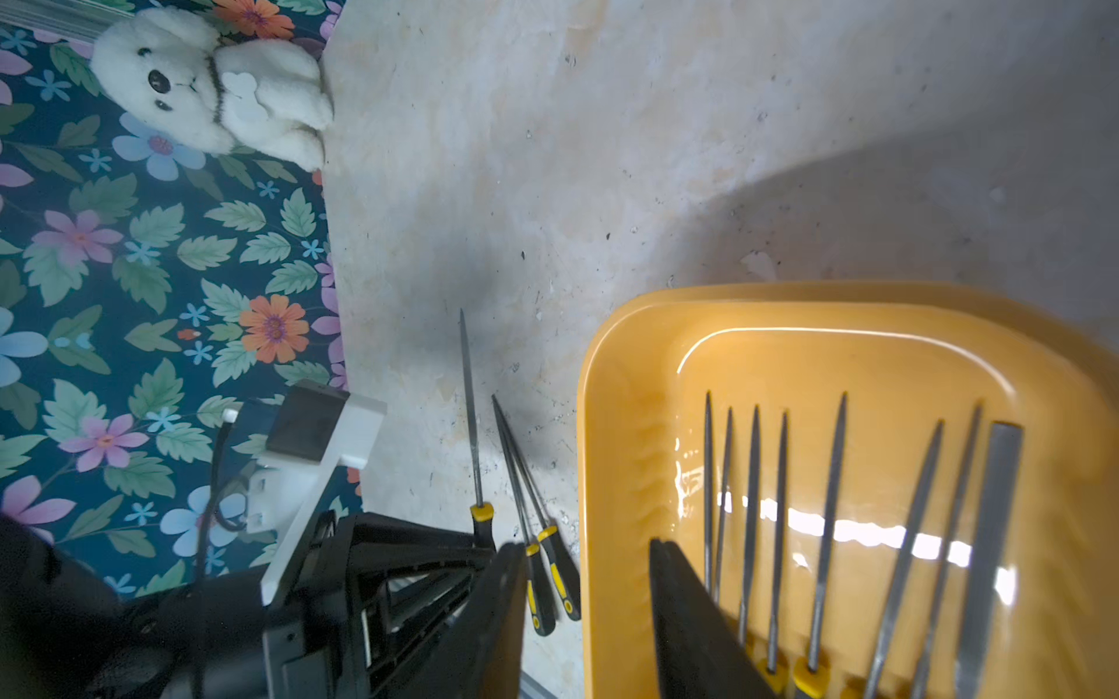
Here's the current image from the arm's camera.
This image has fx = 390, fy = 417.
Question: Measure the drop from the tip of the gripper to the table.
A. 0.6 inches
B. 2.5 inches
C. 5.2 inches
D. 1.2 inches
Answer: C

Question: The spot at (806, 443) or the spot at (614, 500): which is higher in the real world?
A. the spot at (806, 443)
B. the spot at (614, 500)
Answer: B

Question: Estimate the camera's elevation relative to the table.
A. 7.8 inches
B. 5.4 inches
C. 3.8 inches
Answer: A

